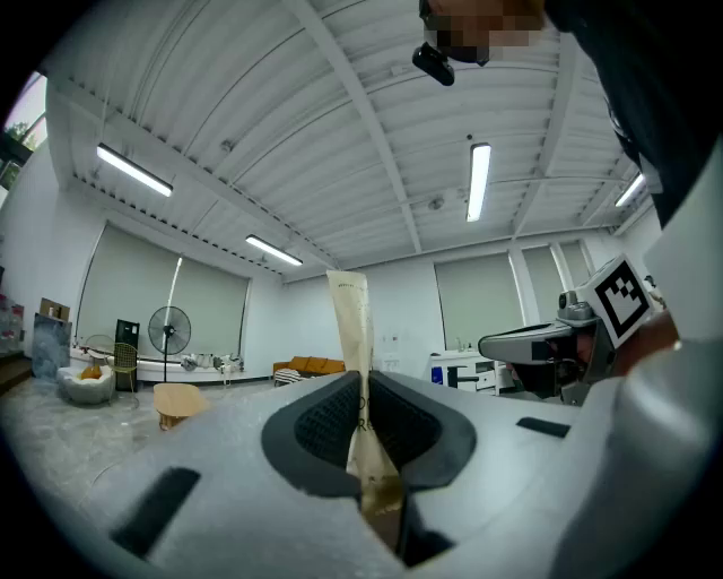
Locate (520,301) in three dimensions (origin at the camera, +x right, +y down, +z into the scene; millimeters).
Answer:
(2989, 266, 2522)

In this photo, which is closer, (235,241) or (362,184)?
(362,184)

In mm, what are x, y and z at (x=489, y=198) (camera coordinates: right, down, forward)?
(1943, -1355, 2054)

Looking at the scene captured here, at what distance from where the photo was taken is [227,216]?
7.513 ft

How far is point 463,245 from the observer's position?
319.5 cm

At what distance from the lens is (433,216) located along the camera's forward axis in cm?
256.3

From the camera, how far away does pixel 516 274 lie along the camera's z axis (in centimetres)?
261.1

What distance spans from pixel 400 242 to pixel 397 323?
1.656 metres

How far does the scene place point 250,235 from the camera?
2.296m

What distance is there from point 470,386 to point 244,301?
16.745 ft

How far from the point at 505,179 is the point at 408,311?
2.761 m

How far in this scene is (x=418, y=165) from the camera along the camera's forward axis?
5.554 feet

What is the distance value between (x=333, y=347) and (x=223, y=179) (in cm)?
371.8

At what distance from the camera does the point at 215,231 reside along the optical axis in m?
2.585

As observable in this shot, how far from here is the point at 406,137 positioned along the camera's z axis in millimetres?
1366

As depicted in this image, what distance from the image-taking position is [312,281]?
4.608 meters

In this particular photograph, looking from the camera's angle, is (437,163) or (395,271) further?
(395,271)

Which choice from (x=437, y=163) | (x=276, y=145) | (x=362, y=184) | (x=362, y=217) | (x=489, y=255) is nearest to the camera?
(x=276, y=145)

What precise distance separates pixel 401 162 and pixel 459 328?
2882 millimetres

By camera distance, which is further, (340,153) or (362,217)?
(362,217)

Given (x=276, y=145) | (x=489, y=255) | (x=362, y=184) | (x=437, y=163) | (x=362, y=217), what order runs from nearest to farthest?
(x=276, y=145) < (x=437, y=163) < (x=362, y=184) < (x=362, y=217) < (x=489, y=255)

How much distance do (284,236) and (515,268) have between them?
4341 millimetres

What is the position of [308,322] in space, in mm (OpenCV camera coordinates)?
(-1378, 925, 4253)
